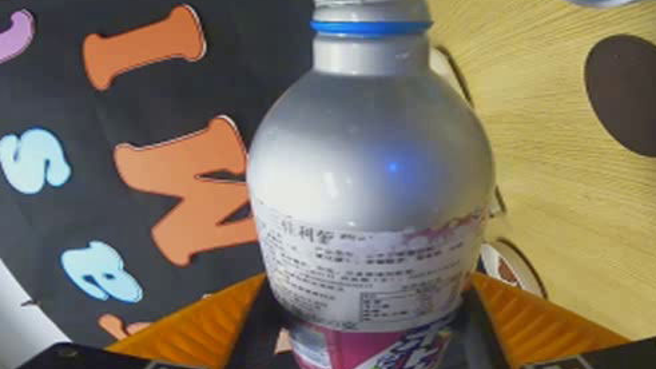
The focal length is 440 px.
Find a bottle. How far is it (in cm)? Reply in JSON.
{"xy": [369, 157], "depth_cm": 8.6}
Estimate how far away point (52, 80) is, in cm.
73.7
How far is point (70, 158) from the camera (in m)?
0.760
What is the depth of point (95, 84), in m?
0.751
